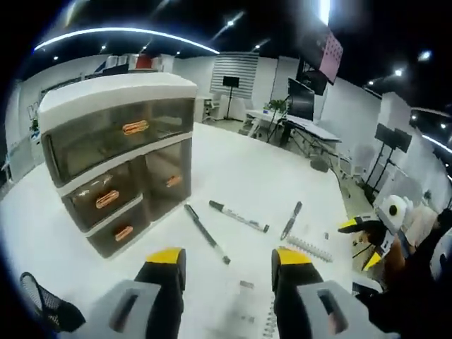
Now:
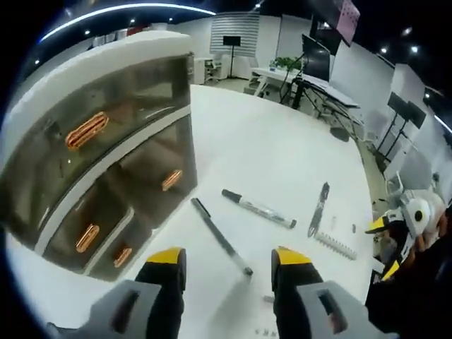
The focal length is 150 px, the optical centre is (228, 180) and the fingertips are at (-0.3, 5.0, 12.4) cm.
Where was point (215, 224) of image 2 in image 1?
[202, 224]
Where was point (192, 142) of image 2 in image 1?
[190, 159]
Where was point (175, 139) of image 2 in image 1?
[177, 155]
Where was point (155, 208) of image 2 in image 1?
[155, 206]
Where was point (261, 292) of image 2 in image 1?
[238, 277]
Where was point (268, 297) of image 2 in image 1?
[244, 282]
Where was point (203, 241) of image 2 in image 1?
[191, 235]
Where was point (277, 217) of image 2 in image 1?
[252, 222]
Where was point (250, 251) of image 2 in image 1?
[229, 245]
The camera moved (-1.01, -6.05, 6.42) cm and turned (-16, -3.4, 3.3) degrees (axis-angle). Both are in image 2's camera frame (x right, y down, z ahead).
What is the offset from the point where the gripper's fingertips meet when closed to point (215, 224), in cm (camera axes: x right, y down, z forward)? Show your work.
Match in image 1: (202, 224)
Lens distortion: small
Without the rotation = (202, 224) rotated by (16, 3.4, -3.3) degrees = (213, 182)
Parallax in y = 182 − 224 = -42 px
Pixels from centre = 182 − 180 = 2 px
Depth = (focal length × move down − pixels from centre × move ahead) / parallax = (150 × (-6.05) − 2 × 6.42) / (-42) = (-907.5 − 12.84) / (-42) = -920.34 / (-42) = 21.9 cm
Right of the camera ≈ -2.0 cm
Down from the camera ≈ 6.8 cm
From the fingertips = (right, down, depth) − fingertips = (-2.0, 6.8, 21.9) − (-0.3, 5.0, 12.4) = (-1.7, 1.8, 9.5) cm
Between the fingers? no
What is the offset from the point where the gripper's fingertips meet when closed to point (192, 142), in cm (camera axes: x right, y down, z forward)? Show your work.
Match in image 1: (190, 159)
Lens distortion: small
Without the rotation = (190, 159) rotated by (16, 3.4, -3.3) degrees = (194, 116)
Parallax in y = 116 − 142 = -26 px
Pixels from centre = 116 − 180 = -64 px
Depth = (focal length × move down − pixels from centre × move ahead) / parallax = (150 × (-6.05) − (-64) × 6.42) / (-26) = (-907.5 − (-410.88)) / (-26) = -496.62 / (-26) = 19.1 cm
Right of the camera ≈ -4.8 cm
Down from the camera ≈ -5.0 cm
From the fingertips = (right, down, depth) − fingertips = (-4.8, -5.0, 19.1) − (-0.3, 5.0, 12.4) = (-4.5, -10.0, 6.7) cm
Between the fingers? no
